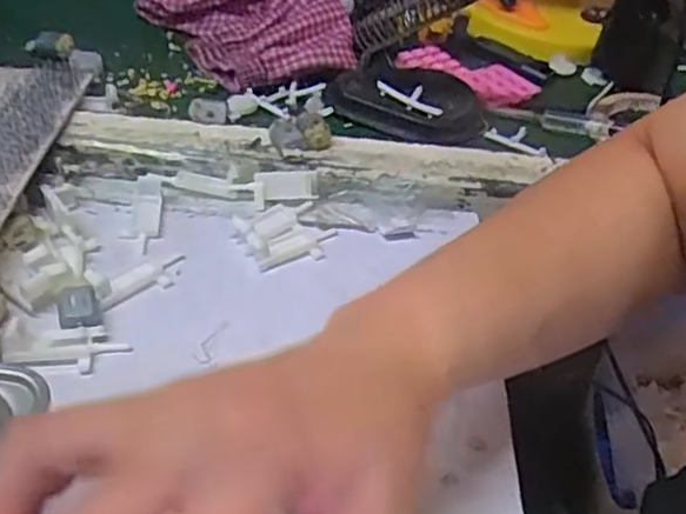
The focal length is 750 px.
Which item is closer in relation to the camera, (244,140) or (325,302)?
(325,302)

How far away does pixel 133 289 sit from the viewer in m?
0.417

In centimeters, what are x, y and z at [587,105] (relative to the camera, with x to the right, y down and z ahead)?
(20.1, -12.5, 61.3)

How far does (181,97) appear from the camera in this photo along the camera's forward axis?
0.568 metres

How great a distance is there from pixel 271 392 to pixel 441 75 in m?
0.461

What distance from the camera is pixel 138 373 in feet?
1.252

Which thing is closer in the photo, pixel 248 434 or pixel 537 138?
pixel 248 434

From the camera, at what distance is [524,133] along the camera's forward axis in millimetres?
569

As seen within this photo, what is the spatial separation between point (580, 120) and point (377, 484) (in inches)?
17.47

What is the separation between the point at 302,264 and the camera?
0.450 metres

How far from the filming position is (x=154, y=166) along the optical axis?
495 mm

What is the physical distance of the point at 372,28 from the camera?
20.79 inches

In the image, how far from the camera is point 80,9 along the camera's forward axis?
775 mm

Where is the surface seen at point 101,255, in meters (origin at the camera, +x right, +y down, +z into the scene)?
(-0.144, -0.001, 0.442)

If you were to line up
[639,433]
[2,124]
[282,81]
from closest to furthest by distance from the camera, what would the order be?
[2,124] → [282,81] → [639,433]

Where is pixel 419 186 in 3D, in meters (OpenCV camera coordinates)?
(0.051, -0.047, 0.497)

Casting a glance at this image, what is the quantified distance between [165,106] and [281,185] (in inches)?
5.42

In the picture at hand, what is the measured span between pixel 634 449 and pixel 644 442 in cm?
1.2

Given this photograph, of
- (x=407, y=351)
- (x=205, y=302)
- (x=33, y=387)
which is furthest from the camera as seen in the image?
(x=205, y=302)

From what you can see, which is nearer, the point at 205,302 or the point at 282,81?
the point at 205,302

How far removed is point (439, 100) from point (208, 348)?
0.289 metres

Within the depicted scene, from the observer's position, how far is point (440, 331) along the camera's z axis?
24.8 centimetres

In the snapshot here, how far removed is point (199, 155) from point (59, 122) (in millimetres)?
97
